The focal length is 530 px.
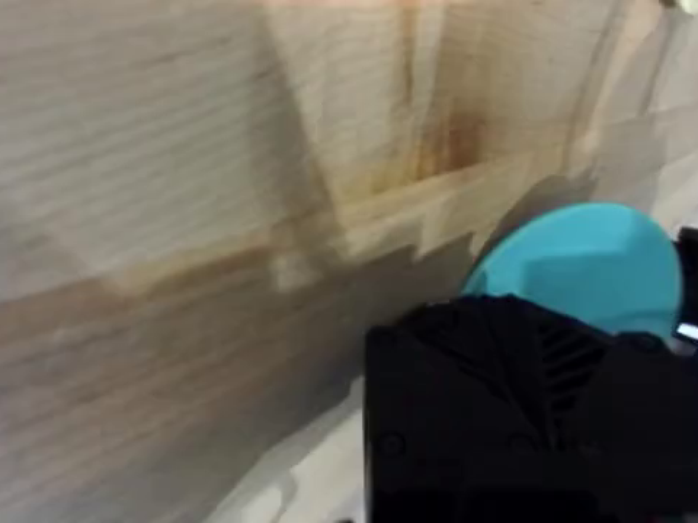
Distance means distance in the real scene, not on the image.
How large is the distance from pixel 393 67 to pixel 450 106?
0.097ft

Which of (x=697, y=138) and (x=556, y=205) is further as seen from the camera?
(x=697, y=138)

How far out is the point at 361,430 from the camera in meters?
0.197

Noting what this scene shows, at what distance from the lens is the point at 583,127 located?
22.5 centimetres

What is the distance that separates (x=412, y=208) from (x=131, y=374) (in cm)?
8.8

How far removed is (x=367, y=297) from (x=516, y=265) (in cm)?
7.0

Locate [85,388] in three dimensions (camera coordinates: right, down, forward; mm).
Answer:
(-50, 24, 100)

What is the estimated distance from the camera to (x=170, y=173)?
0.093 meters

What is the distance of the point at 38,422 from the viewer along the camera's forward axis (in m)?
0.096

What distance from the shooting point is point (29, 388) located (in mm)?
92

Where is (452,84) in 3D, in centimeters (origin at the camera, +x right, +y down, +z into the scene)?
(2.8, -4.8, 14.3)

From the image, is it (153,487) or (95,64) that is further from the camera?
(153,487)

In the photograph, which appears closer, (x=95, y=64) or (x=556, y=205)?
(x=95, y=64)

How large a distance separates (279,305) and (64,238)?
5.6 cm

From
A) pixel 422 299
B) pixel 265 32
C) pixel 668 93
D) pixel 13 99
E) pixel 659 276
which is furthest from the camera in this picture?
pixel 668 93

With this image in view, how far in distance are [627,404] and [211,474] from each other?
111 millimetres

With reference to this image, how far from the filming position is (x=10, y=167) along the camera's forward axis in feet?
0.245

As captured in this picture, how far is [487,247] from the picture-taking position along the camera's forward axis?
0.196 m

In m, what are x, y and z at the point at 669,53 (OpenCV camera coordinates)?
(0.160, -0.104, 0.264)

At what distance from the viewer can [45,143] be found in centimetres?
7.7

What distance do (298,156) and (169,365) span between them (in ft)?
0.172

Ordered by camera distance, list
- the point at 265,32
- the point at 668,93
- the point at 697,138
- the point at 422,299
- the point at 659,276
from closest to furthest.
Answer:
the point at 265,32, the point at 422,299, the point at 659,276, the point at 668,93, the point at 697,138

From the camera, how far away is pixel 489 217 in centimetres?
19.6
